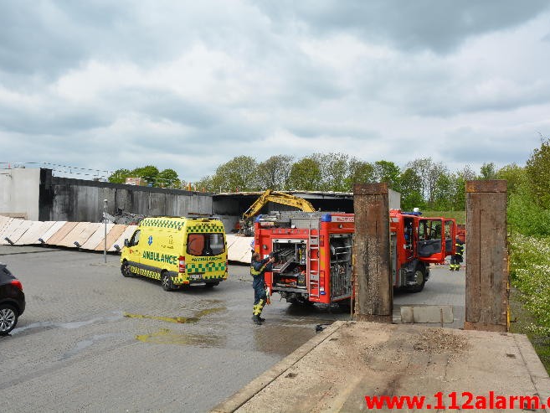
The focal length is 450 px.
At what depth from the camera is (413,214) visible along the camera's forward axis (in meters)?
16.2

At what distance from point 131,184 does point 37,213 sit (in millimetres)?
8621

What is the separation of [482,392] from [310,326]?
6.64 metres

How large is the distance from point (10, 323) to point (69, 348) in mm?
1843

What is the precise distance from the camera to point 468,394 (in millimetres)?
3829

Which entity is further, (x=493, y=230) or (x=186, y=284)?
(x=186, y=284)

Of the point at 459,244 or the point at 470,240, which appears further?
the point at 459,244

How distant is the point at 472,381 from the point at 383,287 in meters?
2.77

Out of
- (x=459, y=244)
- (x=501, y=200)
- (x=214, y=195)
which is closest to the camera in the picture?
(x=501, y=200)

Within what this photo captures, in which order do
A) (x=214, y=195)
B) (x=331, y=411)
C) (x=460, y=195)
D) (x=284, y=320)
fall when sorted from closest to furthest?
(x=331, y=411) < (x=284, y=320) < (x=214, y=195) < (x=460, y=195)

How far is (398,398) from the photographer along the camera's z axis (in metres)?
3.81

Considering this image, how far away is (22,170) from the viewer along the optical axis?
3303 cm

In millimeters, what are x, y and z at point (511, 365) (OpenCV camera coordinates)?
(2384, 1602, 4588)

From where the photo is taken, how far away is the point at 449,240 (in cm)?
1752

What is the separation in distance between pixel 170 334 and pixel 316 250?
3.92 m

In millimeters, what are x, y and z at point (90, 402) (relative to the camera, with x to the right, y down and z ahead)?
(-2388, 2539, 5812)

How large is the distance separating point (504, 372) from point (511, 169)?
271ft

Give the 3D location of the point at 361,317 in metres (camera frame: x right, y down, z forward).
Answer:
(1.34, 1.73, 7.07)

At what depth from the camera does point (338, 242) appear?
1140 cm

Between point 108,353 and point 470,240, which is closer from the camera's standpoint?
point 470,240

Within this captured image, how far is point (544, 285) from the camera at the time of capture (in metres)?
8.34

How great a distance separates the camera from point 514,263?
50.7 feet

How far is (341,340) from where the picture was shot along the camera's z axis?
559 cm
